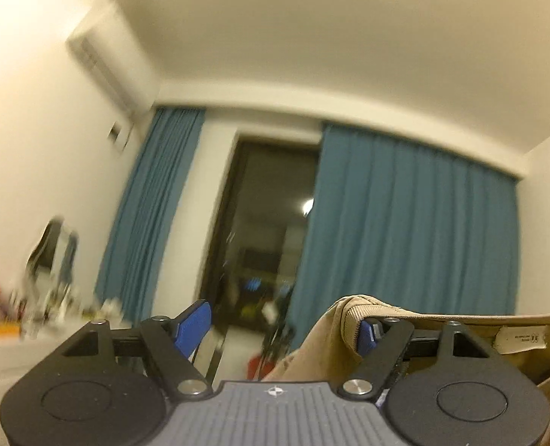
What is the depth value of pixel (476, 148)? ~1.715 m.
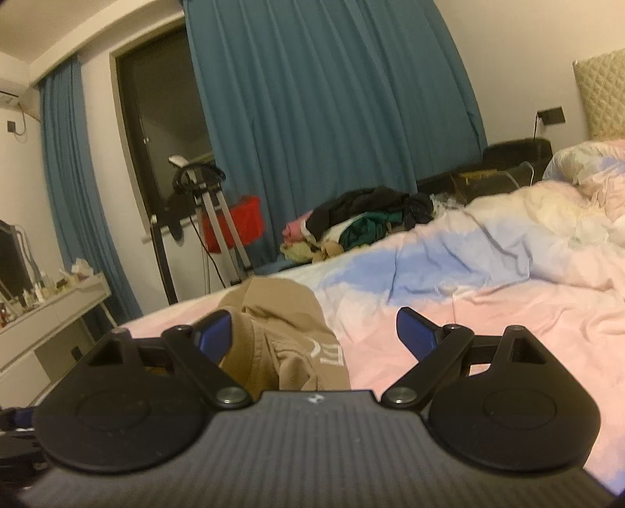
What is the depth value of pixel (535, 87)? ~1.065 m.
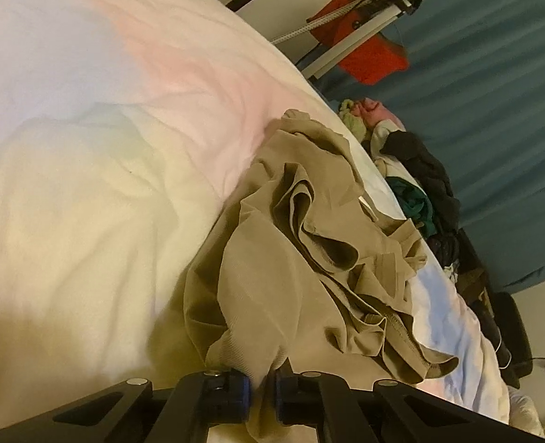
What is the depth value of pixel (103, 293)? ~0.166 m.
